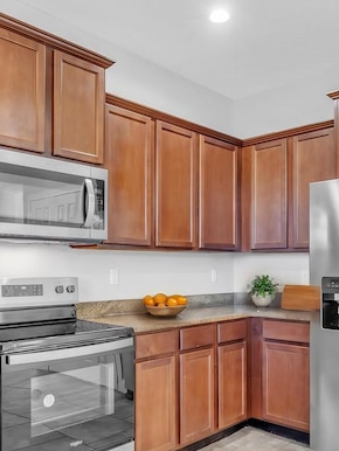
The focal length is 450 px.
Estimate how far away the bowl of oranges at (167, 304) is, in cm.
326.4
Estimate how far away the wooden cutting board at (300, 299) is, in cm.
300.0
